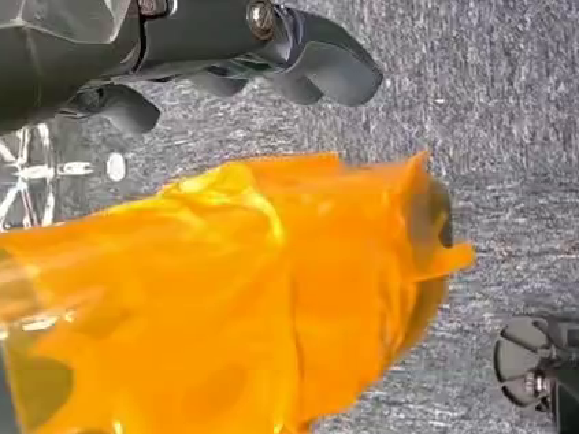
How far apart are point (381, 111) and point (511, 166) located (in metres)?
0.156

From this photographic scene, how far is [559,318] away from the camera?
590 millimetres

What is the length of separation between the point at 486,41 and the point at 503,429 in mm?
401

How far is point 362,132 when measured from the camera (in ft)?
2.303

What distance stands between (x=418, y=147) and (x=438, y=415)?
0.303 metres

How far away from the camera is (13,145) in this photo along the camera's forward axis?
106.4cm

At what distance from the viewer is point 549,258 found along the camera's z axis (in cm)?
59.4

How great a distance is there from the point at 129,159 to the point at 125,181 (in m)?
0.038

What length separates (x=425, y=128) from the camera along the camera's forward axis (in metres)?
0.657

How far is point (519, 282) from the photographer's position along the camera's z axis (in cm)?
61.3

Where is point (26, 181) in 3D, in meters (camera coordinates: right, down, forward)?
(-0.490, -0.067, 1.051)

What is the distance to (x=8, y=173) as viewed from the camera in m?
1.070

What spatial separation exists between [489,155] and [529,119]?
49mm

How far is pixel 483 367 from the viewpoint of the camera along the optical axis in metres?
0.640

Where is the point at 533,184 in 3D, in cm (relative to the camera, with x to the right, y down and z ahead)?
(23.5, -3.1, 59.8)

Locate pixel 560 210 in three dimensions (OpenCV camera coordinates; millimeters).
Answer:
(256, -6, 586)

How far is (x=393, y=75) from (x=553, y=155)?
0.621ft

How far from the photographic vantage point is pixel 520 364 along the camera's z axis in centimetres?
60.2
